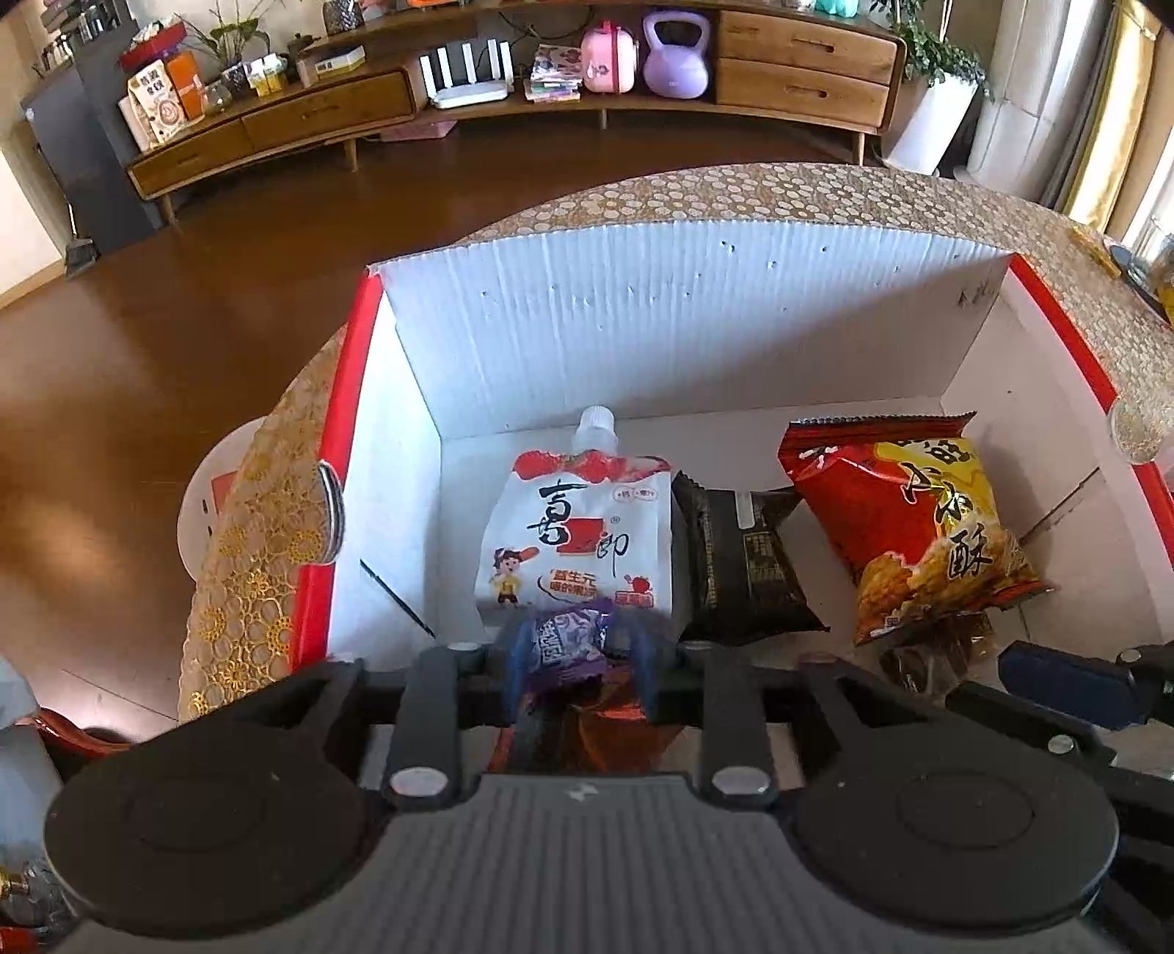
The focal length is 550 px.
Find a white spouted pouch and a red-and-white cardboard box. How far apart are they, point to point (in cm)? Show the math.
White spouted pouch: at (580, 528), depth ≈ 20.1 cm
Red-and-white cardboard box: at (711, 332), depth ≈ 21.9 cm
Gap in the image plane ≈ 9.6 cm
Depth gap = 21.9 - 20.1 = 1.8 cm
Distance = √(gap in the image plane² + depth gap²) = √(9.6² + 1.8²) = 9.8 cm
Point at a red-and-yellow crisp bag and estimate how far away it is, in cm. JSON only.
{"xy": [899, 492], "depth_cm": 17.2}
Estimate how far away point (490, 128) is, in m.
1.48
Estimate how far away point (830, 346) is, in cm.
22.7
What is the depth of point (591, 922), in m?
0.04
